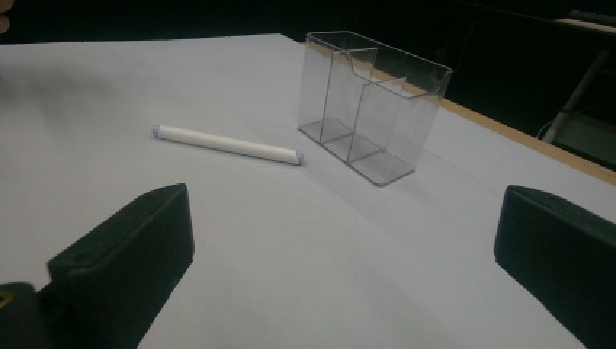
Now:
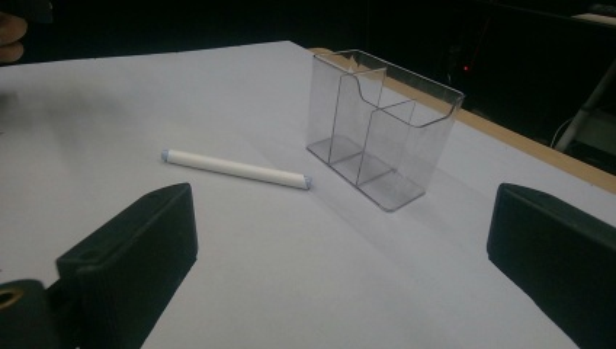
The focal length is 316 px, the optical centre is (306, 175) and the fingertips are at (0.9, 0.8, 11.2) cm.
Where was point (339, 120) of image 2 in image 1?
[330, 103]
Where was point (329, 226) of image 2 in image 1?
[320, 198]
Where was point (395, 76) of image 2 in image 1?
[386, 56]
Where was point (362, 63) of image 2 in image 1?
[353, 44]
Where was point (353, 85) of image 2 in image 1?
[345, 61]
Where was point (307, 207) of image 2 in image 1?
[299, 182]
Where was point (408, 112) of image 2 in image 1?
[399, 86]
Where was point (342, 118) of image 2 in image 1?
[333, 102]
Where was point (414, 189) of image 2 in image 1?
[404, 167]
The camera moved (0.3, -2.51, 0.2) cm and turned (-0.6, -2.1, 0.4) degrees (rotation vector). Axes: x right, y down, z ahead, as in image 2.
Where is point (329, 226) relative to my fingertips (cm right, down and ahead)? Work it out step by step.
In image 1: (320, 198)
Lens distortion: small
Without the rotation = (320, 198) rotated by (0.6, 2.1, -0.4) degrees = (332, 195)
Shift in y = 195 - 226 = -31 px
Pixels from centre = 195 - 175 = 20 px
Depth = (focal length · move down - pixels from centre · move ahead) / shift = (316 · (-2.51) - 20 · 0.2) / (-31) = (-793.16 - 4) / (-31) = -797.16 / (-31) = 25.7 cm
Right of the camera = (x - centre x) · depth / focal length = (329 - 306) · 25.7 / 316 = 1.9 cm
Down from the camera = (y - centre y) · depth / focal length = (226 - 175) · 25.7 / 316 = 4.1 cm
Offset = (right, down, depth) - fingertips = (1.9, 4.1, 25.7) - (0.9, 0.8, 11.2) = (1.0, 3.3, 14.5) cm
Between the fingers? no
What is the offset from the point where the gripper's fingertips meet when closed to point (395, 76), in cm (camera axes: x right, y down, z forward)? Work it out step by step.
In image 1: (386, 56)
Lens distortion: small
Without the rotation = (386, 56) rotated by (0.6, 2.1, -0.4) degrees = (398, 50)
Shift in y = 50 - 76 = -26 px
Pixels from centre = 50 - 175 = -125 px
Depth = (focal length · move down - pixels from centre · move ahead) / shift = (316 · (-2.51) - (-125) · 0.2) / (-26) = (-793.16 - (-25)) / (-26) = -768.16 / (-26) = 29.5 cm
Right of the camera = (x - centre x) · depth / focal length = (395 - 306) · 29.5 / 316 = 8.3 cm
Down from the camera = (y - centre y) · depth / focal length = (76 - 175) · 29.5 / 316 = -9.2 cm
Offset = (right, down, depth) - fingertips = (8.3, -9.2, 29.5) - (0.9, 0.8, 11.2) = (7.4, -10.0, 18.3) cm
Between the fingers? no
